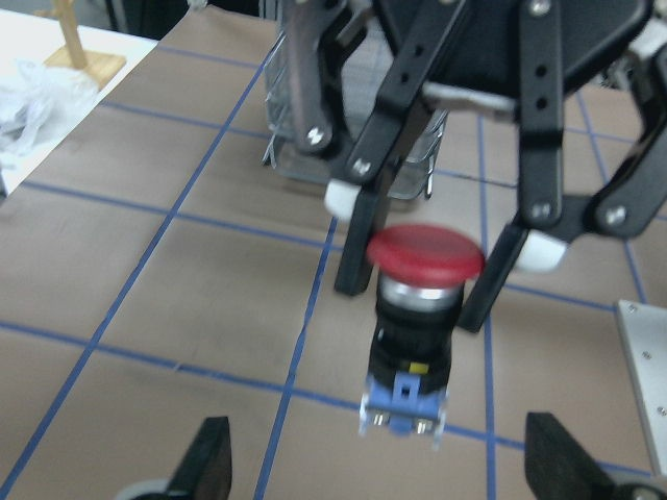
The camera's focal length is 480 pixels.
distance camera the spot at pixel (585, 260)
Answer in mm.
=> 769 mm
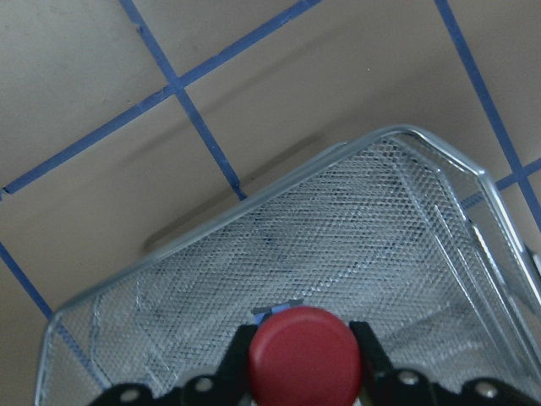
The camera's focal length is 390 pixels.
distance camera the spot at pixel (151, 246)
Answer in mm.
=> 392 mm
